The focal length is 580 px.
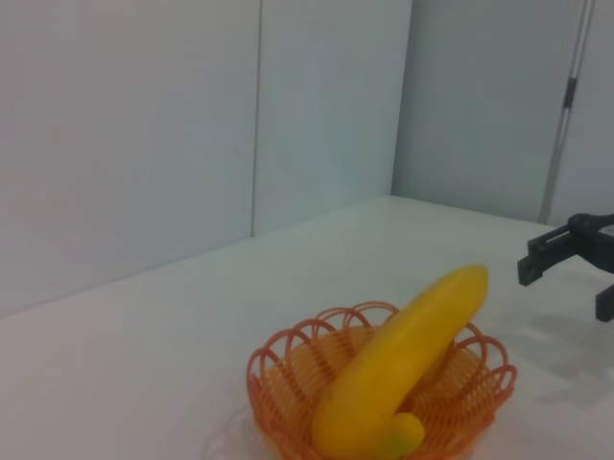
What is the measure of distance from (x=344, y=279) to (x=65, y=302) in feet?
0.852

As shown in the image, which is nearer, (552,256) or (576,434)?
(576,434)

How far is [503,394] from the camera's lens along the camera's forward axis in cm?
32.8

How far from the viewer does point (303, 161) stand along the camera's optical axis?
2.479ft

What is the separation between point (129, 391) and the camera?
1.225 ft

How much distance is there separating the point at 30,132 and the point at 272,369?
0.265 meters

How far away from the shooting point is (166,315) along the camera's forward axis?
48.1 cm

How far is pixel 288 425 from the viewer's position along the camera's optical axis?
30.6cm

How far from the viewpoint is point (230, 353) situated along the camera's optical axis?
1.403 feet

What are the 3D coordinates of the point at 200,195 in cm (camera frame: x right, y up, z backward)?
(-10.4, 3.9, -61.0)

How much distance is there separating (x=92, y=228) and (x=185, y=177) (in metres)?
0.113

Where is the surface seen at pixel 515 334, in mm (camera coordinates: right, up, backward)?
(180, -86, -493)

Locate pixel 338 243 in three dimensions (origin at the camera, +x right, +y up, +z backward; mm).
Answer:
(45, -13, -702)

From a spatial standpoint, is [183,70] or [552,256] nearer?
[552,256]

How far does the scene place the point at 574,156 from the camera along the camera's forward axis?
2.759 ft

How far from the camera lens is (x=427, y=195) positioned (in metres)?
0.982

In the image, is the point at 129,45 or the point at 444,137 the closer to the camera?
the point at 129,45

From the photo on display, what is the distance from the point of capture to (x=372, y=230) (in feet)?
2.538

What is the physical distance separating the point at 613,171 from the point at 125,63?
26.22 inches

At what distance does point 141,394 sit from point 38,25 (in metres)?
0.271

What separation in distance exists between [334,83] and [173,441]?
1.817 feet

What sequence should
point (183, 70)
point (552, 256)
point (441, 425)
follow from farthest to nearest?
point (183, 70), point (552, 256), point (441, 425)

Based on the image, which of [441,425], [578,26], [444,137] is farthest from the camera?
[444,137]
